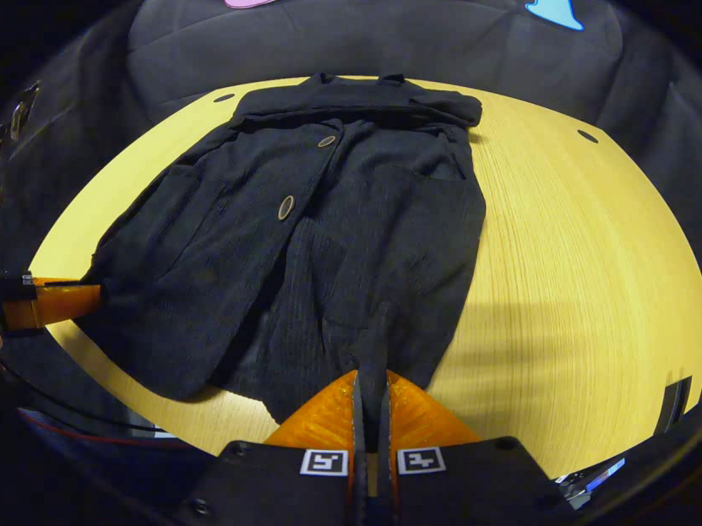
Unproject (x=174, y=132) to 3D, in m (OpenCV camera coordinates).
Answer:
(-0.351, -0.300, 0.412)

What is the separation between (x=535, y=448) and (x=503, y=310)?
11.5cm

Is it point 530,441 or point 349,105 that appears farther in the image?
point 349,105

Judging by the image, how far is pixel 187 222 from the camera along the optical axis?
0.235 metres

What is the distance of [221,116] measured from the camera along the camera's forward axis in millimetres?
421

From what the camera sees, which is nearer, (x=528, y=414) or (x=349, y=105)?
(x=528, y=414)

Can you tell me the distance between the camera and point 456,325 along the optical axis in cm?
16.6

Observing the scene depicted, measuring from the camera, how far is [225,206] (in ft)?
0.797

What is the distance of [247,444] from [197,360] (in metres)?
0.114

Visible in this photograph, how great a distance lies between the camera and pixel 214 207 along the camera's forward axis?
0.798ft

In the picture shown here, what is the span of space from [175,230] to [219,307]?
11.8 cm

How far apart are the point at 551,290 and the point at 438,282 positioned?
0.099 m

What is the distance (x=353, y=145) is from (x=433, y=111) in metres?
0.123

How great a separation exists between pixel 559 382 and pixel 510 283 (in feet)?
0.305

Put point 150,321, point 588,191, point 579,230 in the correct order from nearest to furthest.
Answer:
1. point 150,321
2. point 579,230
3. point 588,191

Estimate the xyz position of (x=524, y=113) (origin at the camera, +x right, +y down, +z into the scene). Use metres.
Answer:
(0.347, -0.359, 0.412)

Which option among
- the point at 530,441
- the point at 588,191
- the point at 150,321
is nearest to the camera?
the point at 530,441

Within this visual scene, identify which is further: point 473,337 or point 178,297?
point 178,297

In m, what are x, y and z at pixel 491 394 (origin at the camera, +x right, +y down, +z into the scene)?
(0.085, 0.090, 0.136)

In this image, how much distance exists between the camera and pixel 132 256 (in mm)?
207

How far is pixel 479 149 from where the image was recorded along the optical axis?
0.302 m

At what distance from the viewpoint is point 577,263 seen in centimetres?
19.1

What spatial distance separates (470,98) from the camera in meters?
0.347
